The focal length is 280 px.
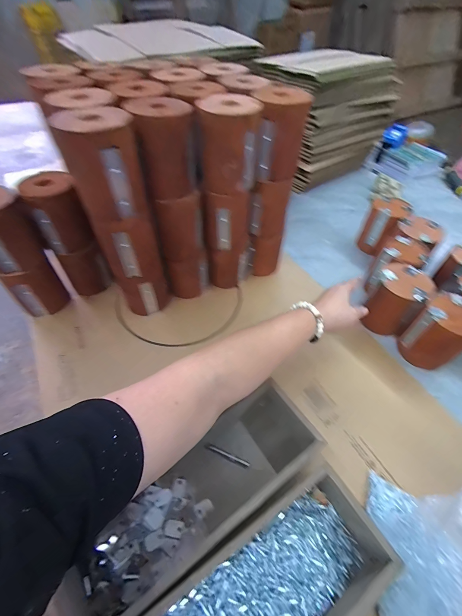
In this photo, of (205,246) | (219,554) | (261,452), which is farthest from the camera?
(205,246)

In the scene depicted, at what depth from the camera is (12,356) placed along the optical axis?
46.2cm

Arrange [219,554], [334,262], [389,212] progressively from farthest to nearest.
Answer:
[334,262]
[389,212]
[219,554]

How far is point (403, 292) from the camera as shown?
1.348 feet

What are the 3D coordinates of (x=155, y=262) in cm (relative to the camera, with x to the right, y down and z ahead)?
(-12.1, -7.3, 44.4)

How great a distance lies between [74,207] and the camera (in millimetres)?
396

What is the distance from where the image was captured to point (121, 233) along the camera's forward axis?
36.5 centimetres

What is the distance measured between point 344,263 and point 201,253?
1.070 ft

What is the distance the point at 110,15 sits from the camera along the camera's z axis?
1958 millimetres

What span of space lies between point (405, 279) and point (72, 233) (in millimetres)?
531

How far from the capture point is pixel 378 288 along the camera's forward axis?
1.474 ft

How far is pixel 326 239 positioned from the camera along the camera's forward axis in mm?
638

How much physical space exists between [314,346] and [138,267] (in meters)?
0.31

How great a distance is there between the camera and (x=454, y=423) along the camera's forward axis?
1.257 ft

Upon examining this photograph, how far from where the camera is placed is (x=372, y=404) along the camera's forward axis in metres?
0.43

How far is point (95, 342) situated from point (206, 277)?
0.22 meters

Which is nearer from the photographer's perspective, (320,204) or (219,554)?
(219,554)

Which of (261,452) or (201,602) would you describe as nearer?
(201,602)

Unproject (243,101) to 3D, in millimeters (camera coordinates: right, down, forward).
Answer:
(16, -257, 345)

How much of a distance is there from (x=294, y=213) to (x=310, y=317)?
1.297 feet

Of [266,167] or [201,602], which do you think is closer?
[201,602]

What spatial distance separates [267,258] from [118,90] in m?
0.34

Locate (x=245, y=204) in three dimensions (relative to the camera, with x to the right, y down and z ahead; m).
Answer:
(0.023, -0.159, 0.427)
